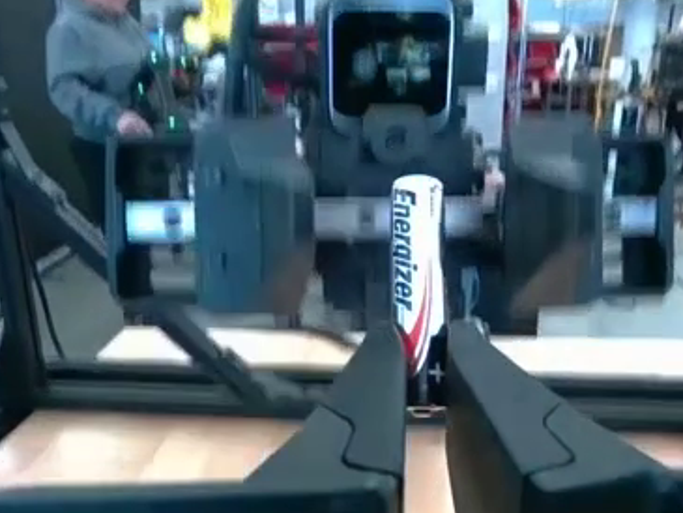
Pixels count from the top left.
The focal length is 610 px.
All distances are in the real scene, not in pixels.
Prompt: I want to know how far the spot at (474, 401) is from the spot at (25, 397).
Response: 57.4 centimeters

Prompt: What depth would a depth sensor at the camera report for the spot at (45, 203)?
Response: 49.1 centimeters

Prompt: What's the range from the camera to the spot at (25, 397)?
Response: 55.2 centimeters

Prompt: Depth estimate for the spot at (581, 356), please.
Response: 65.1 centimeters

